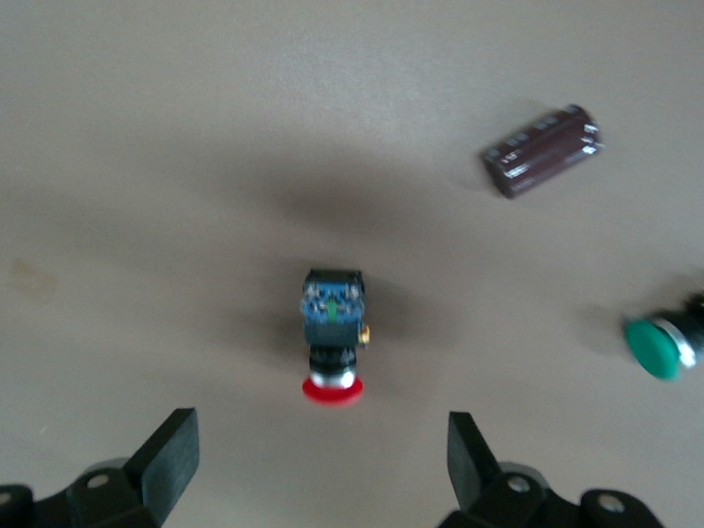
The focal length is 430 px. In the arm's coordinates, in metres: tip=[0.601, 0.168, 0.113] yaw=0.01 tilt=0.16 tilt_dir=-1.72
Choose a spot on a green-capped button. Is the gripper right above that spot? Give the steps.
Green-capped button: at (659, 347)
Where the gripper would land: (337, 330)
Error right in the image ~ 0.191 m
Error up in the image ~ -0.015 m
Image right, in the arm's axes = (cos(yaw), sin(yaw)) = (cos(0.01), sin(0.01)) = (1.000, 0.010)
Image up, in the arm's axes = (-sin(yaw), cos(yaw)) = (-0.010, 1.000)
Move = error right * image right + error up * image up = 0.191 * (1.000, 0.010) + (-0.015) * (-0.010, 1.000) = (0.191, -0.013) m
Target = tip + move = (0.601, 0.168) + (0.191, -0.013) = (0.792, 0.155) m
Length of the move = sqrt(0.191**2 + (-0.013)**2) = 0.191 m
Lined up (within 0.02 m)? 0.191 >= 0.02, so no
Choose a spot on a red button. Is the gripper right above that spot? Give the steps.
Red button: at (332, 344)
Where the gripper would land: (337, 330)
Error right in the image ~ -0.003 m
Error up in the image ~ -0.009 m
Image right, in the arm's axes = (cos(yaw), sin(yaw)) = (cos(0.01), sin(0.01)) = (1.000, 0.010)
Image up, in the arm's axes = (-sin(yaw), cos(yaw)) = (-0.010, 1.000)
Move = error right * image right + error up * image up = -0.003 * (1.000, 0.010) + (-0.009) * (-0.010, 1.000) = (-0.003, -0.009) m
Target = tip + move = (0.601, 0.168) + (-0.003, -0.009) = (0.598, 0.159) m
Length of the move = sqrt((-0.003)**2 + (-0.009)**2) = 0.009 m
Lined up (within 0.02 m)? 0.009 < 0.02, so yes
